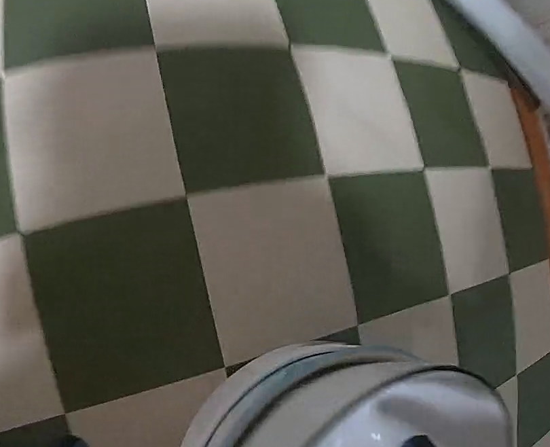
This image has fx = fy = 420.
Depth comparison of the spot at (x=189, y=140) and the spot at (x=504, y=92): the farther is the spot at (x=504, y=92).
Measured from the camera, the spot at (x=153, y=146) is 18 cm away.
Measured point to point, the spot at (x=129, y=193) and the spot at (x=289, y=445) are 12 cm apart.
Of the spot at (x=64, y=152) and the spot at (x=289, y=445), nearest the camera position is the spot at (x=289, y=445).
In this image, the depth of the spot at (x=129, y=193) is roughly 17 cm.
